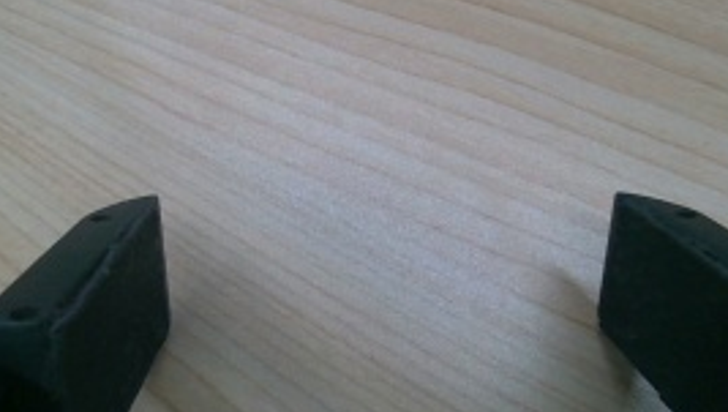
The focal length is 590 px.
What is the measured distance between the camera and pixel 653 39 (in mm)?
138

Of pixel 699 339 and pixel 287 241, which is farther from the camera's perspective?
pixel 287 241

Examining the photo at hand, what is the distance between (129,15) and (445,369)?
10.5cm

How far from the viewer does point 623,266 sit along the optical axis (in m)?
0.085

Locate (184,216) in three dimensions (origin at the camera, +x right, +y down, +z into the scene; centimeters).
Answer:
(-3.4, 0.2, 11.1)

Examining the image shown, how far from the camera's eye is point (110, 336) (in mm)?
68

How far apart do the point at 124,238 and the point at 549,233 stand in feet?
0.252

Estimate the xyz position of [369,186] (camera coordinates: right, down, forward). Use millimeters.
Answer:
(1, -4, 116)

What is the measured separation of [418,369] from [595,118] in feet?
0.216

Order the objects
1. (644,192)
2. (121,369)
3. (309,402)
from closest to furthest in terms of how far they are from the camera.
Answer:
1. (121,369)
2. (309,402)
3. (644,192)

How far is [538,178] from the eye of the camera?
119mm

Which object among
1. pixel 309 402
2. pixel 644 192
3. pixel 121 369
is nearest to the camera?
pixel 121 369

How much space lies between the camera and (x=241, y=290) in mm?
106

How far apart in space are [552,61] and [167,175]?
0.285ft

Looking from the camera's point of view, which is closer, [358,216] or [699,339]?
[699,339]

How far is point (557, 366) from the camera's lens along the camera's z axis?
0.336 ft

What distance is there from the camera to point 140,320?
77mm

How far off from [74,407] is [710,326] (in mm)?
70

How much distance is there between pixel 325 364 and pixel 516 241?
0.138 feet

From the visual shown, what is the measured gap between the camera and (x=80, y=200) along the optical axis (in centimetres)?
11.2

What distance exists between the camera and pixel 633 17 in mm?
141

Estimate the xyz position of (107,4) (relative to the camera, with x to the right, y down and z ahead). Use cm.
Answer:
(-6.1, -4.8, 13.6)
